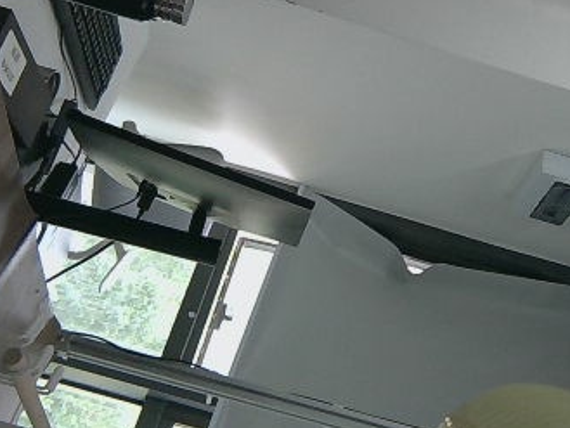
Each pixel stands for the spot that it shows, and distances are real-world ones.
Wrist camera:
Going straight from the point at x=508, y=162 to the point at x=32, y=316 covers 186cm.
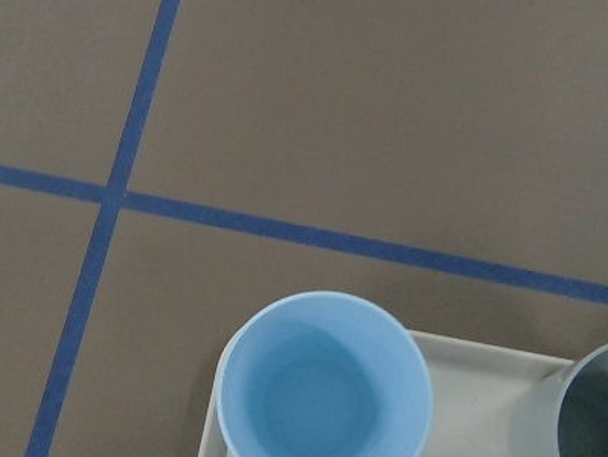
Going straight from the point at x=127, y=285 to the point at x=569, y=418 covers 22cm.
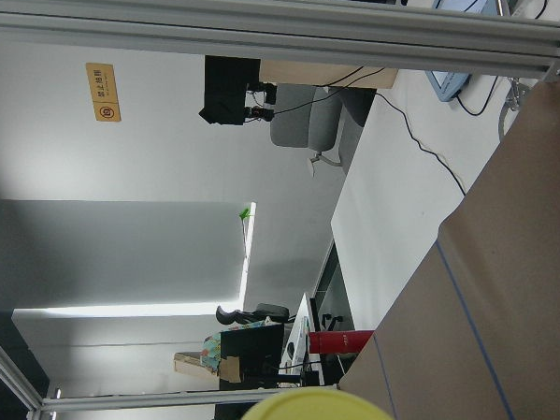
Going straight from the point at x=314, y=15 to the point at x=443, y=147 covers 65cm.
